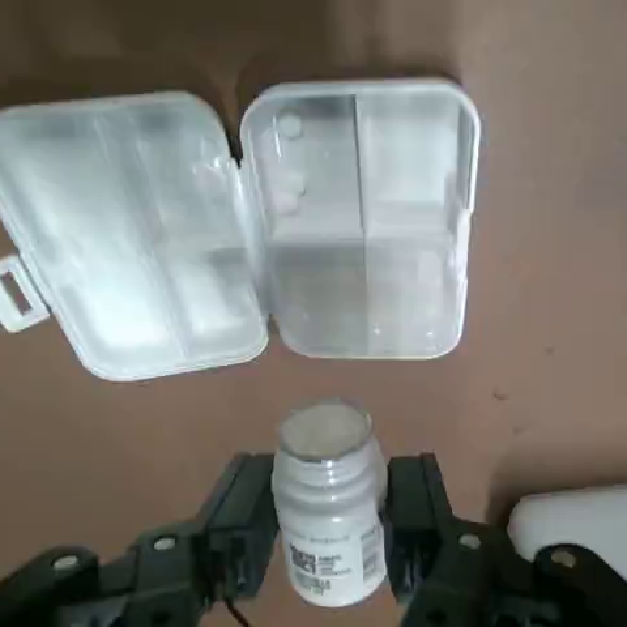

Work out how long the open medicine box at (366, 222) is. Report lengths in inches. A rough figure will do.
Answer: 6
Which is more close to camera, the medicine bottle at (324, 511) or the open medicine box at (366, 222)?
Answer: medicine bottle
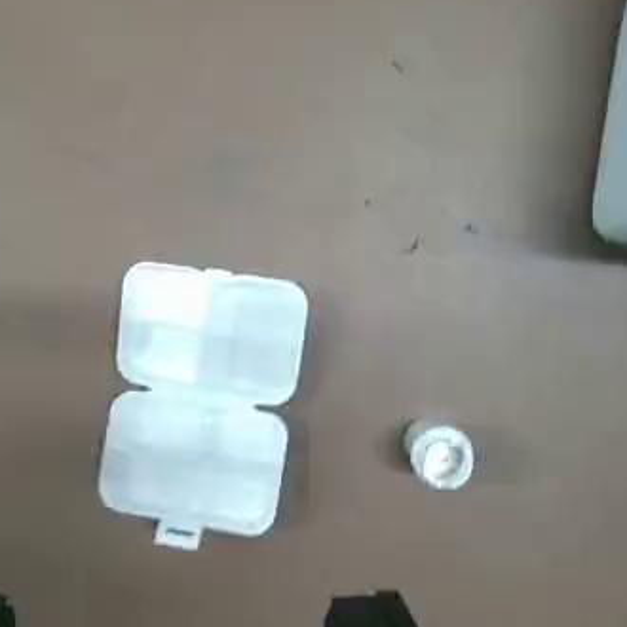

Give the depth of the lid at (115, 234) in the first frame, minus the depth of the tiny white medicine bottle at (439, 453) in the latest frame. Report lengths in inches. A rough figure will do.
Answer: -9
